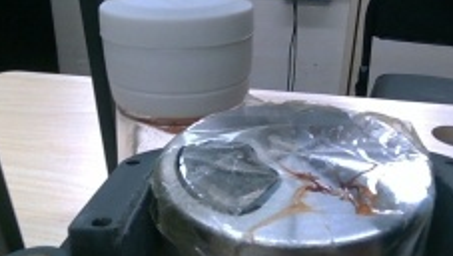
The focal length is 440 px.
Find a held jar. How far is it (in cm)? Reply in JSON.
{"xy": [290, 245], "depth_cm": 6.6}
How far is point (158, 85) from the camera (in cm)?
15.6
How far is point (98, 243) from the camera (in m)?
0.069
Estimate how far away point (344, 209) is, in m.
0.073
